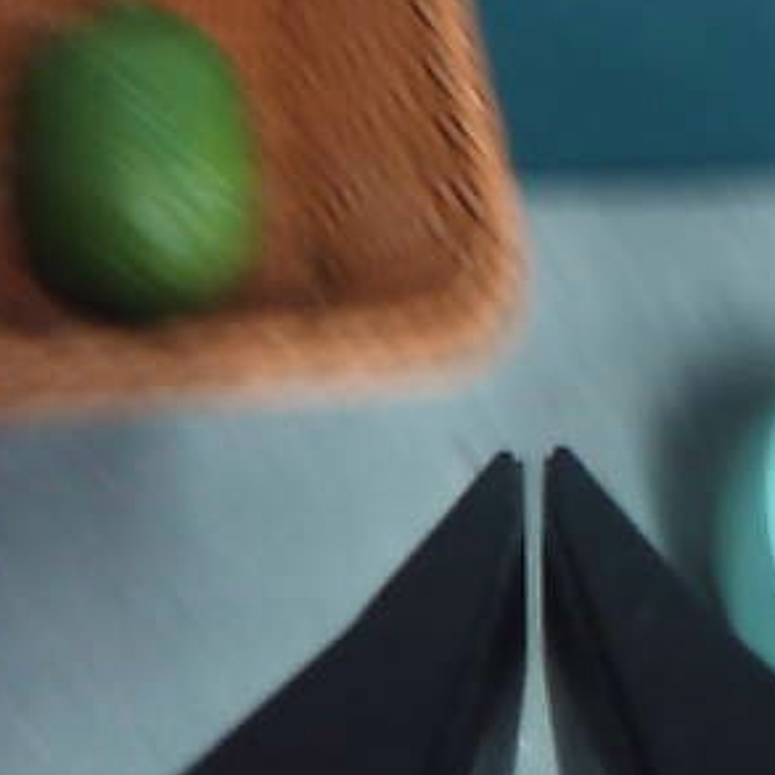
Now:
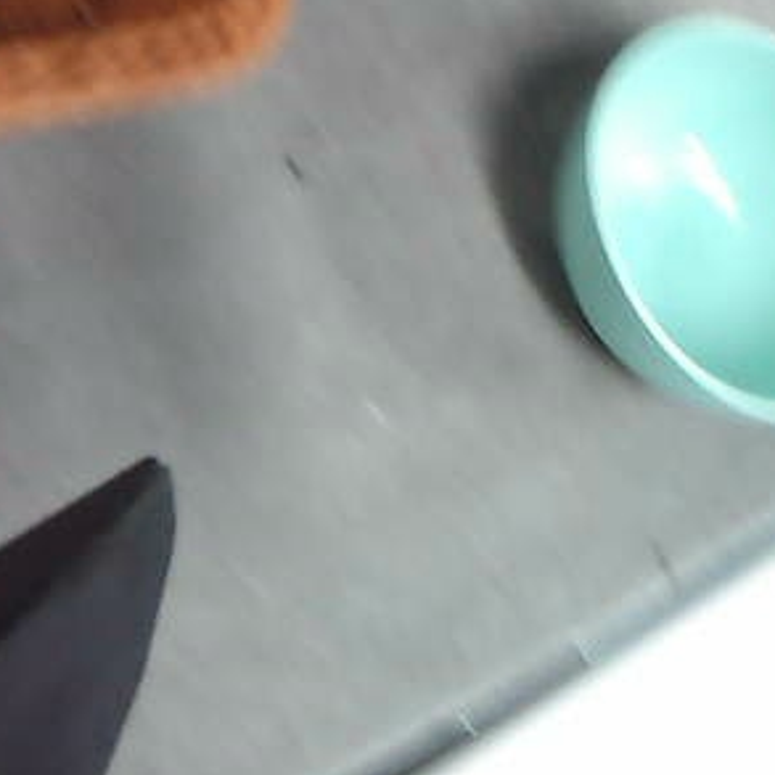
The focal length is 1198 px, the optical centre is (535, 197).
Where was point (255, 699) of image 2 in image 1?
out of view
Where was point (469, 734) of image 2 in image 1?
out of view
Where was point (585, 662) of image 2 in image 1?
out of view
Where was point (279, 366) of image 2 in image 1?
hidden
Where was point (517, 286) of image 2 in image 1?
hidden
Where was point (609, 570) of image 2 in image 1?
out of view
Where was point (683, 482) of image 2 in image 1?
out of view
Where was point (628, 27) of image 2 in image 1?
out of view
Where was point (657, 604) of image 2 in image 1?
out of view
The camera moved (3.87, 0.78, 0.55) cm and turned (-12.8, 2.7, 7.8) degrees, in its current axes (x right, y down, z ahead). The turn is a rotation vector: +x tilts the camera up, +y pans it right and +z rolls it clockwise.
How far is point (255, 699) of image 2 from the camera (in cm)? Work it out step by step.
In image 1: out of view, so can't triangulate
Depth by eye: about 29.3 cm
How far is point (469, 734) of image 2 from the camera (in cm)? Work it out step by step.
In image 1: out of view, so can't triangulate
Depth by eye: about 31.6 cm
